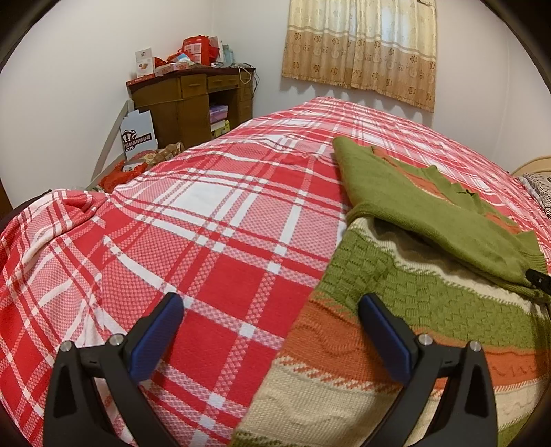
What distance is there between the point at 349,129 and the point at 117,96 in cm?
165.4

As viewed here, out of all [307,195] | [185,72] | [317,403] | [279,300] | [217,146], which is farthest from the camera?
[185,72]

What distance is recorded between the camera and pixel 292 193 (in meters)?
0.178

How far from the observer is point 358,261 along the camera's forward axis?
11.4 cm

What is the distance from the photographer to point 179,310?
0.320 feet

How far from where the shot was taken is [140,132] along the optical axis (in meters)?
1.236

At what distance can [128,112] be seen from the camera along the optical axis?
116.9 centimetres

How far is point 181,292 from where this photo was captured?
0.360ft

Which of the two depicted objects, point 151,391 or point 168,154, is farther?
point 168,154

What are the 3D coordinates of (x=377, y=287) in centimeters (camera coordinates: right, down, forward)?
(6.3, 3.2, 10.8)

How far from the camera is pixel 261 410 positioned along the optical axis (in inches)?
2.55

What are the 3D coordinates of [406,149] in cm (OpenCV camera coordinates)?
(30.0, -18.3, 36.0)

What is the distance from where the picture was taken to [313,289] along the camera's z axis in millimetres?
114

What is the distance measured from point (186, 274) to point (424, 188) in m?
0.285

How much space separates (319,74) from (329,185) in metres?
2.003

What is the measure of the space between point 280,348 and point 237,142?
0.266 m

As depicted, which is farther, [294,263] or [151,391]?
[294,263]

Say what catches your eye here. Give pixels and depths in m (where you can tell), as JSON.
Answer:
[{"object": "red-and-white plaid bedspread", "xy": [214, 220], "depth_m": 0.152}, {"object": "cluttered wooden desk", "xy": [193, 100], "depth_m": 1.176}, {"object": "beige patterned curtain", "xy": [362, 45]}]
